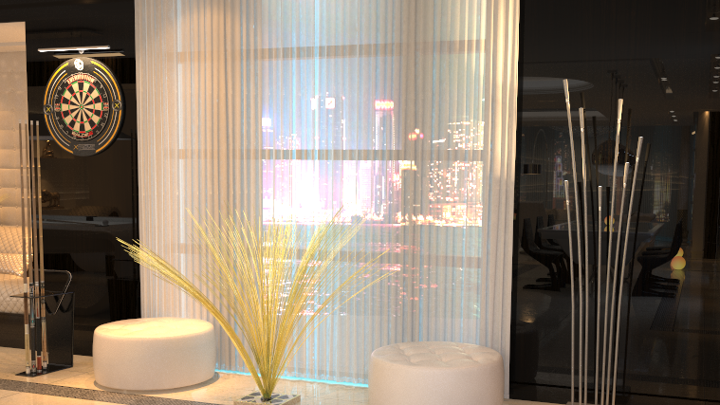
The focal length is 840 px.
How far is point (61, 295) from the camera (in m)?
5.48
